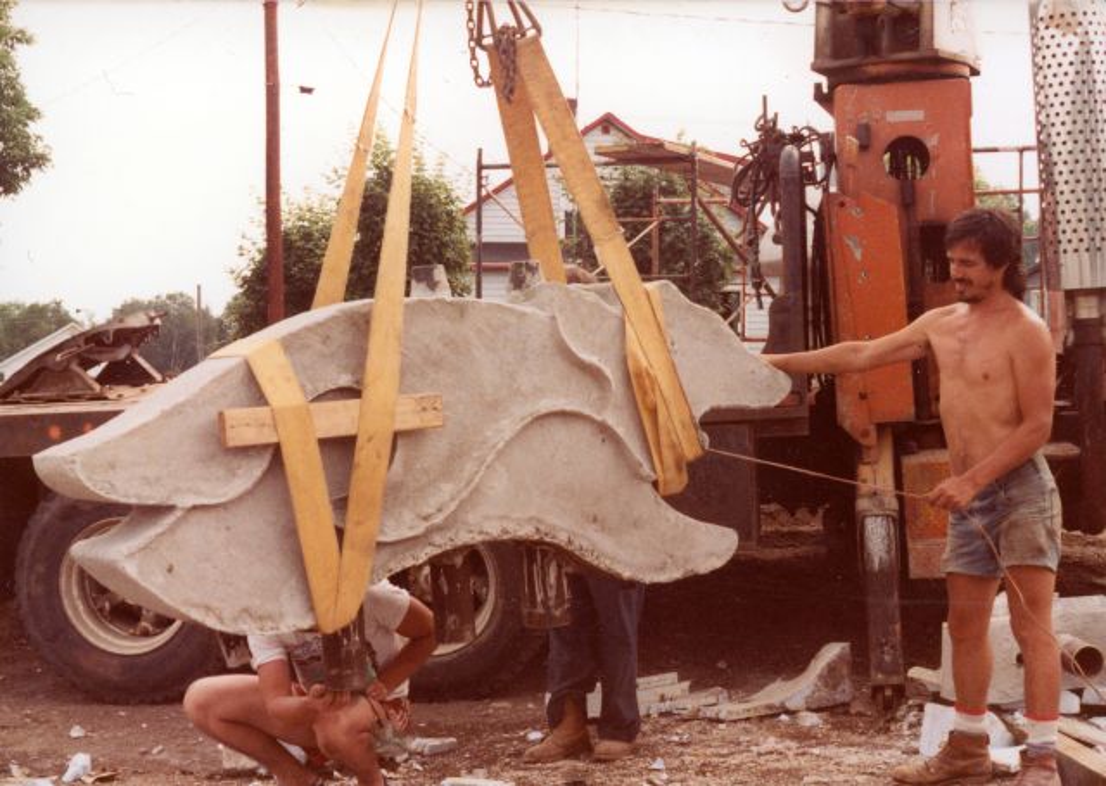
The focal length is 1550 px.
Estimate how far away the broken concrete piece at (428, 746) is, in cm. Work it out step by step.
Edges: (406, 746), (456, 746)
Real span ≈ 19.7 cm
Span in pixels = 456 - 406 = 50 px
Depth = focal length × real span / span in pixels = 1550 × 19.7 / 50 = 610.7 cm
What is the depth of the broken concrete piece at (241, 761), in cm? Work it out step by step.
Edges: (218, 750), (263, 772)
Real span ≈ 19.2 cm
Span in pixels = √((263 - 218)² + (772 - 750)²) = 50 px
Depth = focal length × real span / span in pixels = 1550 × 19.2 / 50 = 595.2 cm
